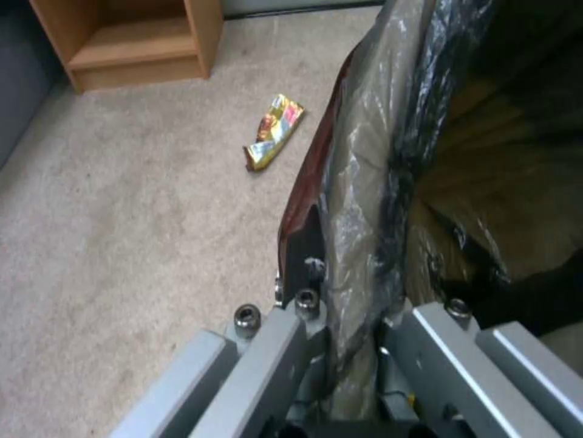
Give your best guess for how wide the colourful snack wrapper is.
Roughly 6.5 centimetres.
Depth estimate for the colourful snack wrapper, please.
Roughly 67.4 centimetres.
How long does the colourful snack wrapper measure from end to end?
Roughly 18.4 centimetres.
